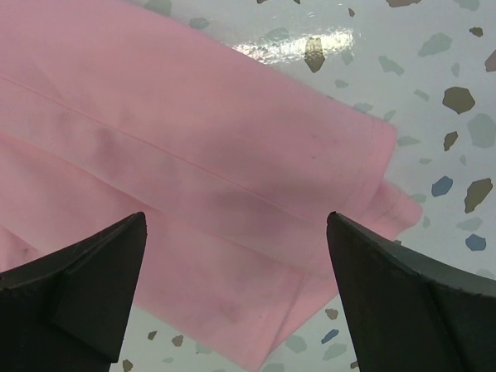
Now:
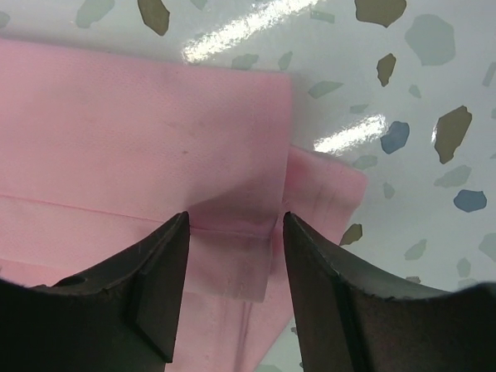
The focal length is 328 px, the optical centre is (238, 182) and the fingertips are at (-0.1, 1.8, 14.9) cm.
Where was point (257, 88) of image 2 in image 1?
[377, 129]
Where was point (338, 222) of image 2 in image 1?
[392, 232]
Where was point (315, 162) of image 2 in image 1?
[391, 189]
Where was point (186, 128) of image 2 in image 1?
[321, 141]
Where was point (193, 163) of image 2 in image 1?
[317, 167]
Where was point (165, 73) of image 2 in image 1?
[318, 100]
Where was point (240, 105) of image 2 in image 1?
[364, 137]
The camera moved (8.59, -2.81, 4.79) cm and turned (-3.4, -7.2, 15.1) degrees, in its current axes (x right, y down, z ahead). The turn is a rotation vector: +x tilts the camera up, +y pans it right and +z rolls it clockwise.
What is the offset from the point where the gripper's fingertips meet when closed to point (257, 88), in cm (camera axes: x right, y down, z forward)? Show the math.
Match in image 1: (377, 129)
Lens distortion: small
Corrected for the turn = (377, 129) rotated by (3.4, 7.2, -15.1) degrees = (407, 62)
Disparity in x = 407 - 257 = 150 px
Pixels from centre = 407 - 238 = 169 px
Depth = (focal length · move right - pixels from centre · move ahead) / disparity = (328 · 8.59 - 169 · 4.79) / 150 = (2817.52 - 809.51) / 150 = 2008.01 / 150 = 13.4 cm
Right of the camera = (x - centre x) · depth / focal length = (257 - 238) · 13.4 / 328 = 0.8 cm
Down from the camera = (y - centre y) · depth / focal length = (88 - 182) · 13.4 / 328 = -3.8 cm
Offset = (right, down, depth) - fingertips = (0.8, -3.8, 13.4) - (-0.1, 1.8, 14.9) = (0.9, -5.6, -1.5) cm
Would the fingertips close on that exact spot? no
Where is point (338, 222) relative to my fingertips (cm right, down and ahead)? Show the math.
Match in image 1: (392, 232)
Lens distortion: small
Corrected for the turn = (392, 232) rotated by (3.4, 7.2, -15.1) degrees = (451, 165)
Disparity in x = 451 - 338 = 113 px
Pixels from centre = 451 - 238 = 213 px
Depth = (focal length · move right - pixels from centre · move ahead) / disparity = (328 · 8.59 - 213 · 4.79) / 113 = (2817.52 - 1020.27) / 113 = 1797.25 / 113 = 15.9 cm
Right of the camera = (x - centre x) · depth / focal length = (338 - 238) · 15.9 / 328 = 4.8 cm
Down from the camera = (y - centre y) · depth / focal length = (222 - 182) · 15.9 / 328 = 1.9 cm
Offset = (right, down, depth) - fingertips = (4.8, 1.9, 15.9) - (-0.1, 1.8, 14.9) = (4.9, 0.1, 1.0) cm
Would the fingertips close on that exact spot? no
